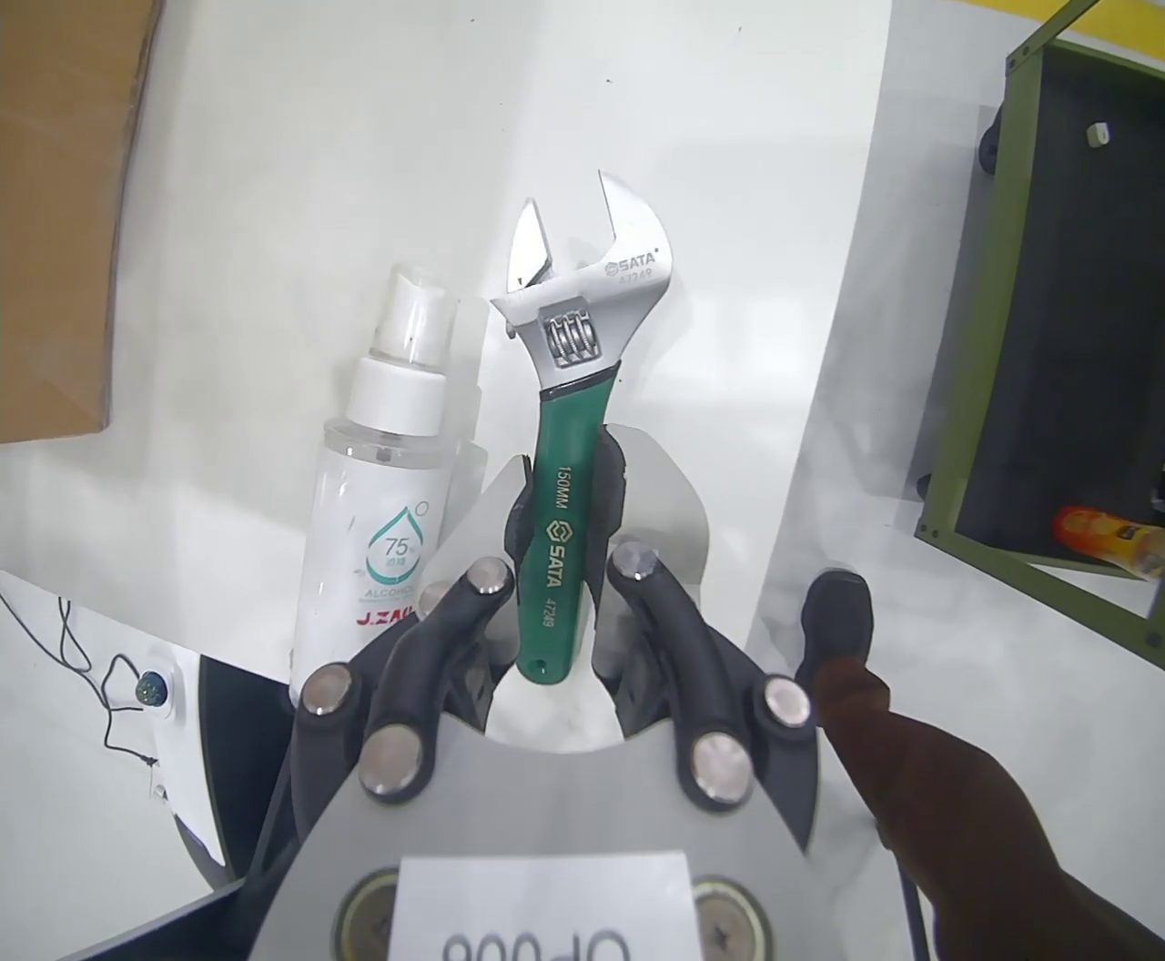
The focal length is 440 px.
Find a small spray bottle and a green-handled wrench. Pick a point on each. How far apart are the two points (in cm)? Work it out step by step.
Small spray bottle: at (386, 459), depth ~ 12.7 cm
Green-handled wrench: at (576, 321), depth ~ 11.0 cm
Offset in the image plane ~ 6.4 cm
Depth offset = 12.7 - 11.0 = 1.7 cm
Distance = sqrt(offset in the image plane**2 + depth offset**2) = sqrt(6.4**2 + 1.7**2) = 6.6 cm
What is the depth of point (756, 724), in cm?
6.5
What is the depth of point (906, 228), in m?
0.625
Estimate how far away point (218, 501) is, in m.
0.172
